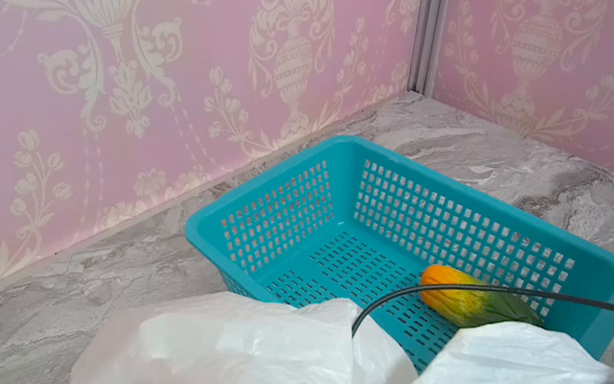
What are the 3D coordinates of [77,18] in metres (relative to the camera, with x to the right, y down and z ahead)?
(-0.260, -0.178, 0.533)

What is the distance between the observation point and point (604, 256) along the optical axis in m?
0.425

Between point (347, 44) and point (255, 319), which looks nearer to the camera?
point (255, 319)

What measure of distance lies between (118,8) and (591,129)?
0.735 meters

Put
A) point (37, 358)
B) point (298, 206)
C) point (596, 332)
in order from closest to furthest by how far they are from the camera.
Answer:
point (596, 332)
point (37, 358)
point (298, 206)

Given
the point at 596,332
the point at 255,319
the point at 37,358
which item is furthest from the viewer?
the point at 37,358

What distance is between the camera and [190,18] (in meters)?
0.624

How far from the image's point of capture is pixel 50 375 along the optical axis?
44.1 centimetres

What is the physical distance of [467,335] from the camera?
179 mm

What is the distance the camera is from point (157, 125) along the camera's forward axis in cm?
64.5

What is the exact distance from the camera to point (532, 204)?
2.188ft

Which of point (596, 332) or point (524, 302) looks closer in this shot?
point (596, 332)

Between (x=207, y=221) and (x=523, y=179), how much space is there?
49.0 cm

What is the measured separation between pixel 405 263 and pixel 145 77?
39.7 cm

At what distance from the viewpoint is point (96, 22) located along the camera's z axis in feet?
1.795

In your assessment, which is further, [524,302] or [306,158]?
[306,158]

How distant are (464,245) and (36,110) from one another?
1.669ft

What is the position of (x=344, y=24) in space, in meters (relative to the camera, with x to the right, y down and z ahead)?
(0.058, -0.254, 0.816)

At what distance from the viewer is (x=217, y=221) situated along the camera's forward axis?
488 millimetres

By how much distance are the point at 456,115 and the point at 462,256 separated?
418mm

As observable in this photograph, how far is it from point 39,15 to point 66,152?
5.80 inches

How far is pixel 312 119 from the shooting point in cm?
85.2

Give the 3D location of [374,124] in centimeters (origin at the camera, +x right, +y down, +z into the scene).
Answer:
(11.7, -10.7, 86.1)
